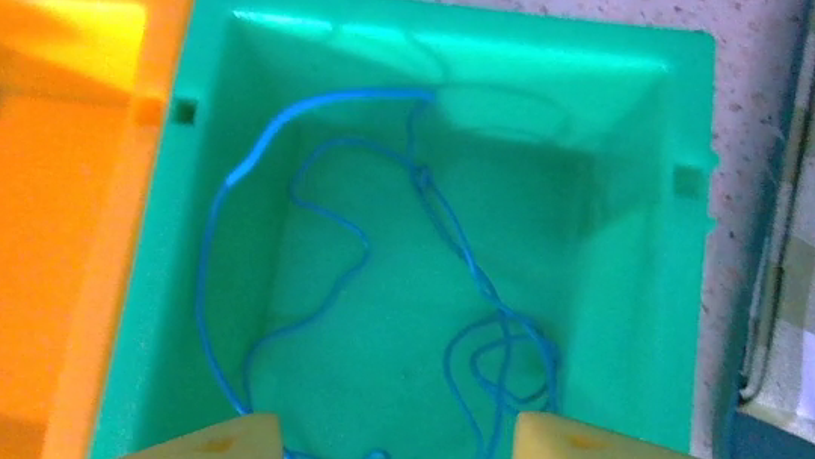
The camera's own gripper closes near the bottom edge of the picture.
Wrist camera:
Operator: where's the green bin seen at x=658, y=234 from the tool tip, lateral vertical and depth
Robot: 5.4 cm to the right, 1.6 cm up and 4.0 cm forward
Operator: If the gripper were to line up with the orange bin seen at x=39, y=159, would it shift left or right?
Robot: left
